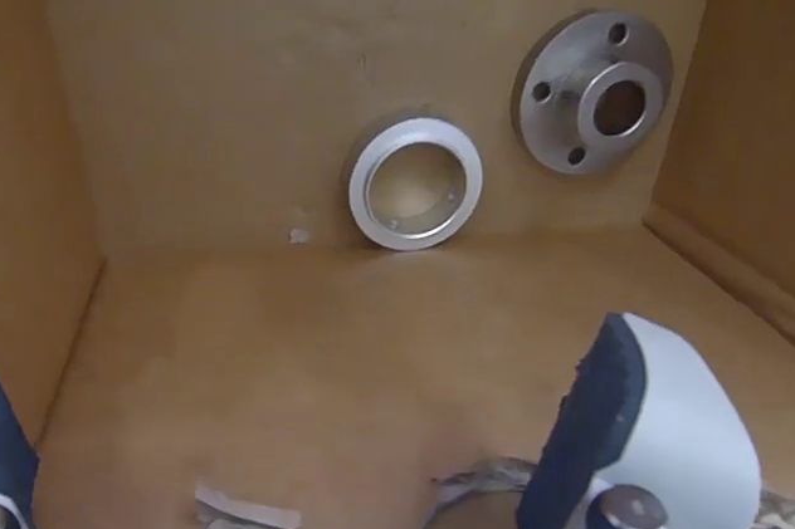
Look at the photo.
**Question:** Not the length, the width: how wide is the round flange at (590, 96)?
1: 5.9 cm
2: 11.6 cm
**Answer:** 1

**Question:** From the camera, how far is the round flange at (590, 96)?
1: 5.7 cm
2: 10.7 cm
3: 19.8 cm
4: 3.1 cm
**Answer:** 3

